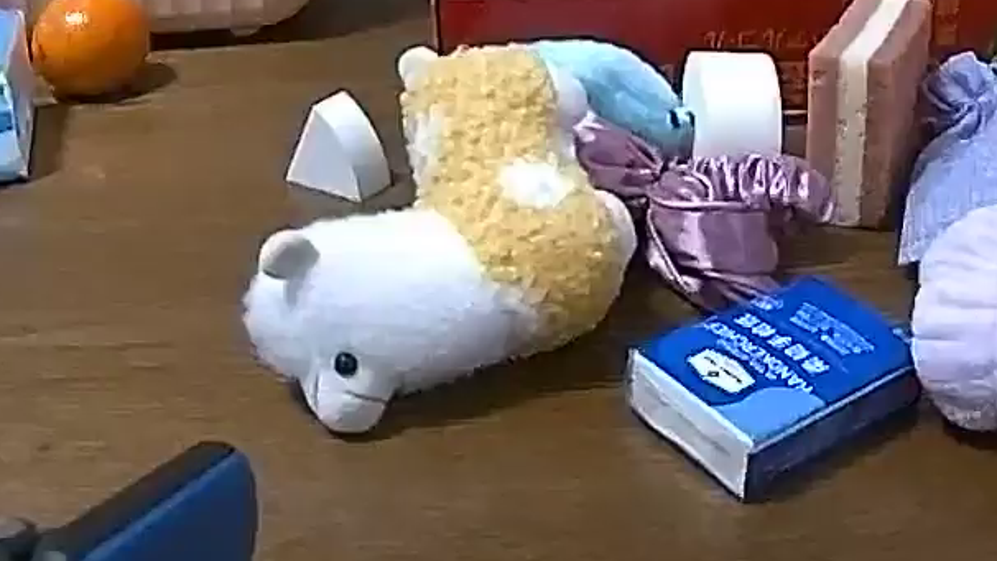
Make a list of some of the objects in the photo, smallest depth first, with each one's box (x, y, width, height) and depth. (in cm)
1. blue tissue pack: [628, 278, 290, 222], 33.1 cm
2. white plush alpaca toy: [243, 46, 392, 388], 35.8 cm
3. purple satin scrunchie: [576, 117, 255, 192], 39.4 cm
4. white triangular block: [286, 90, 106, 112], 48.8 cm

